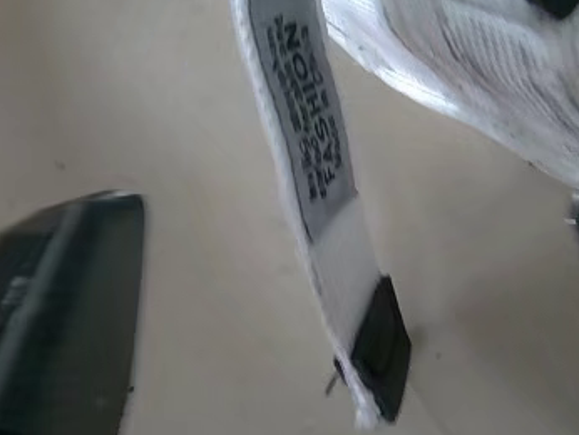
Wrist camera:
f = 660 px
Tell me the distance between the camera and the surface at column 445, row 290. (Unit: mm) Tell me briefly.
Looks like 120 mm.
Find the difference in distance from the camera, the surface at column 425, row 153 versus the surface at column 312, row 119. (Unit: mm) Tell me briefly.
Looks like 38 mm.
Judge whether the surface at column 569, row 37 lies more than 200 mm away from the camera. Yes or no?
No.
